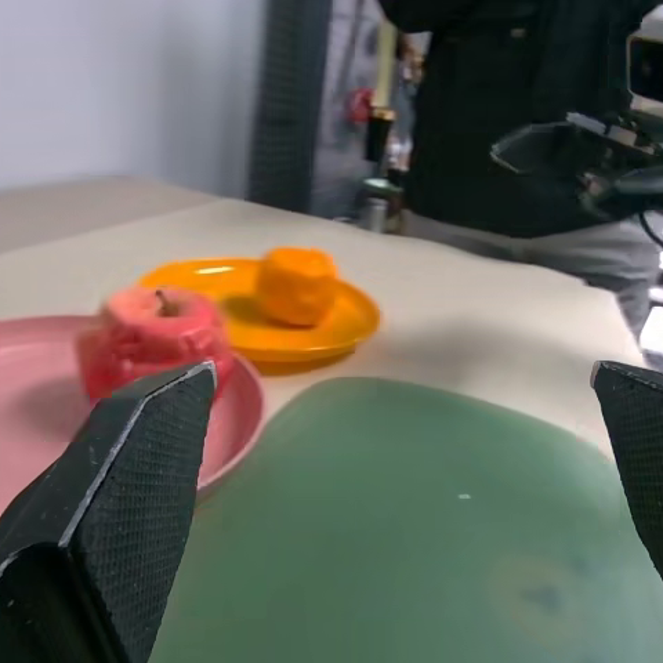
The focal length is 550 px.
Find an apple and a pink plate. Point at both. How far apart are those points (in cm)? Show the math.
Apple: at (148, 332), depth ≈ 26.3 cm
Pink plate: at (0, 404), depth ≈ 28.4 cm
Gap across the image ≈ 9.5 cm
Depth gap = 28.4 − 26.3 = 2.1 cm
Straight-line distance = √(gap across the image² + depth gap²) = √(9.5² + 2.1²) = 9.7 cm
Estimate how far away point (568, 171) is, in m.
0.366
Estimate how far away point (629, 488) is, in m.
0.089
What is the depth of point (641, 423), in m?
0.085
